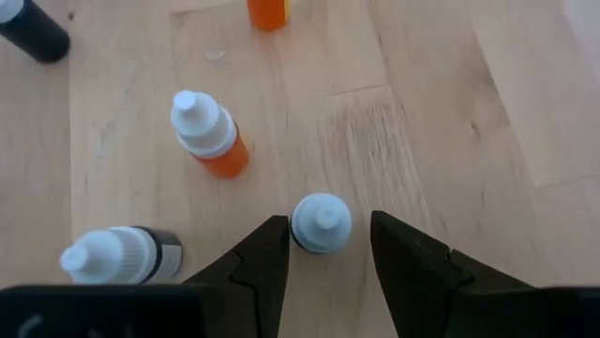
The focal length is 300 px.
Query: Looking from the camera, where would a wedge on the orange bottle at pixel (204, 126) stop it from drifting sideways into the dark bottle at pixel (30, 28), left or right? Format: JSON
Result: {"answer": "left"}
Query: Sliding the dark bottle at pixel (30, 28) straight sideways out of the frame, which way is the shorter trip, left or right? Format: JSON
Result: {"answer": "left"}
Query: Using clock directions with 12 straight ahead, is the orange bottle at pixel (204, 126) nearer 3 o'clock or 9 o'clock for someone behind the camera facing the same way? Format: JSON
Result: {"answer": "9 o'clock"}
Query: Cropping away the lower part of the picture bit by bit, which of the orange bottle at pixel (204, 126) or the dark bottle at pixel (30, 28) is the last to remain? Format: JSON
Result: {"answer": "the dark bottle"}
